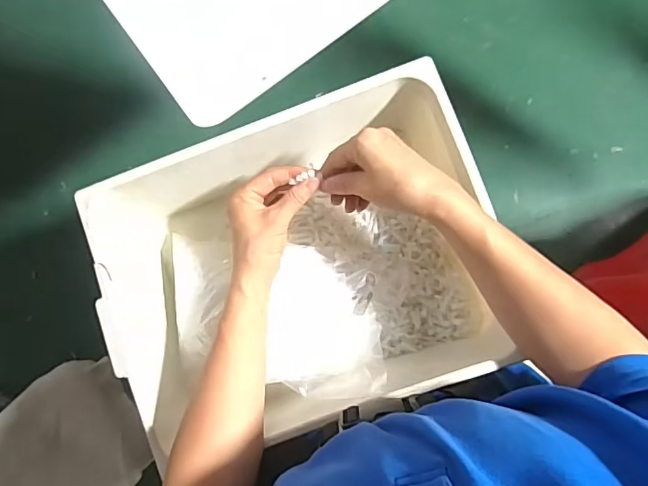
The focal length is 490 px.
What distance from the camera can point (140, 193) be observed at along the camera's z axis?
558mm

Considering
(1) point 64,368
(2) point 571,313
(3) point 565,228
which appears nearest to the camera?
(2) point 571,313

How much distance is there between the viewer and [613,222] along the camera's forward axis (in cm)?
104.1

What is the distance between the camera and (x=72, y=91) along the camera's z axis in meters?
1.053

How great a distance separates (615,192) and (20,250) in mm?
1265

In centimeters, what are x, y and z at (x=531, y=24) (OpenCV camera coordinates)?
(42.9, -45.0, 105.2)

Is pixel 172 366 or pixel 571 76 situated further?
pixel 571 76

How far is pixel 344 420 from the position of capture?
40.7 cm

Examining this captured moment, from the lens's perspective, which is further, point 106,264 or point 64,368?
point 64,368

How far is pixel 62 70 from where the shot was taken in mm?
1046

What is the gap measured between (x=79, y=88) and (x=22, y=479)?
0.773 m

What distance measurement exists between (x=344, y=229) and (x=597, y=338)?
0.870 feet

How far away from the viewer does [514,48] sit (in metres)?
1.065

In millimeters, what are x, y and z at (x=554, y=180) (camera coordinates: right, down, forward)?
(474, -129, 1042)

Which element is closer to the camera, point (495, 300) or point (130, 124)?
point (495, 300)

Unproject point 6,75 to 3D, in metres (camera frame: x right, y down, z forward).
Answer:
(-0.664, -0.350, 1.023)

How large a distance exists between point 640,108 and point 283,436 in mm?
1010

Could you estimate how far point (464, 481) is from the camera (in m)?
0.257

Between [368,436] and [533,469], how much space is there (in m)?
0.115

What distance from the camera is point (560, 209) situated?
103.3 cm

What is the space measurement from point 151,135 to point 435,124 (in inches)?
31.26

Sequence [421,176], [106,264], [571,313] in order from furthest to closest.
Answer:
1. [106,264]
2. [421,176]
3. [571,313]

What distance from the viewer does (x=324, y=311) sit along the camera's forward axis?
20.74 inches
